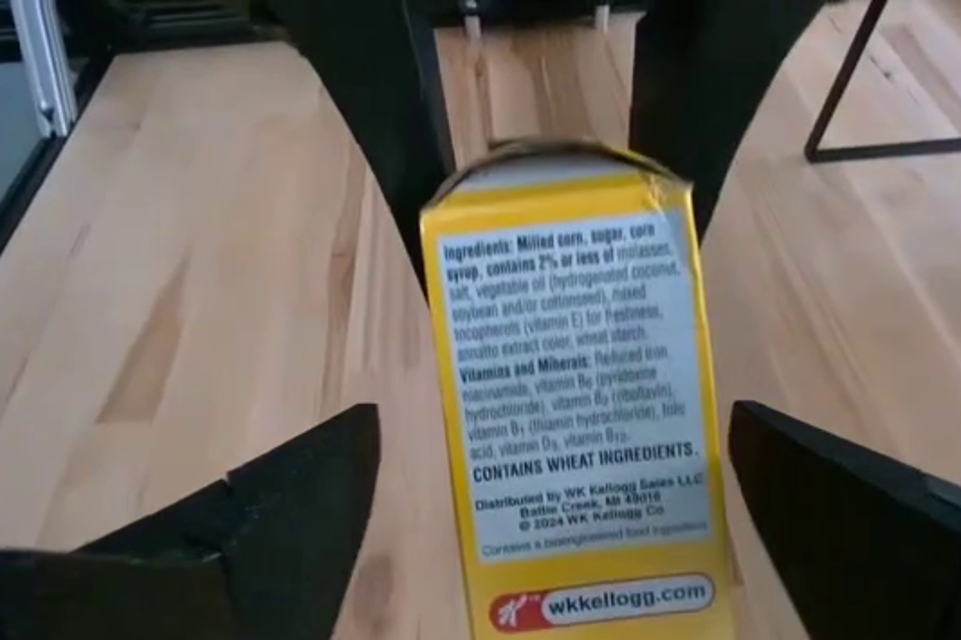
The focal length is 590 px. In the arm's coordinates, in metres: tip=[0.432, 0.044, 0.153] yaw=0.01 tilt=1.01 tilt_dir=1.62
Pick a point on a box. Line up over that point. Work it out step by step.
Box: at (565, 294)
Where the gripper would land: (563, 424)
Offset right in the picture ~ 0.000 m
Offset up in the picture ~ 0.004 m
Picture right, in the arm's axes = (cos(yaw), sin(yaw)) = (cos(0.01), sin(0.01)) = (1.000, 0.010)
Picture up, in the arm's axes = (-sin(yaw), cos(yaw)) = (-0.010, 1.000)
Move = offset right * picture right + offset up * picture up = 0.000 * (1.000, 0.010) + 0.004 * (-0.010, 1.000) = (0.000, 0.004) m
Target = tip + move = (0.432, 0.044) + (0.000, 0.004) = (0.432, 0.048) m
Length of the move = sqrt(0.000**2 + 0.004**2) = 0.004 m
Lined up already (within 0.02 m)? 0.004 < 0.02, so yes
